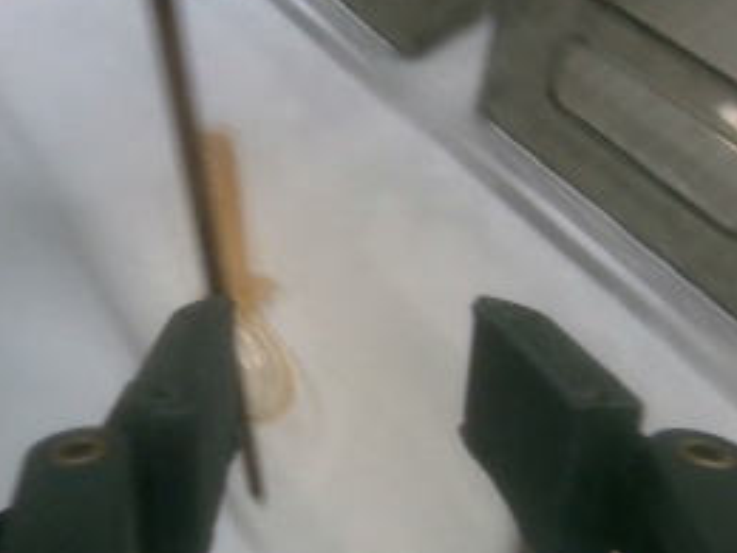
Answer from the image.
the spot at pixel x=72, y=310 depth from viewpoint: 225 mm.
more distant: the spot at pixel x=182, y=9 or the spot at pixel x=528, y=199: The spot at pixel x=182, y=9.
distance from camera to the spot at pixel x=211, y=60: 287 mm.
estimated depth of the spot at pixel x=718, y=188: 202 mm.
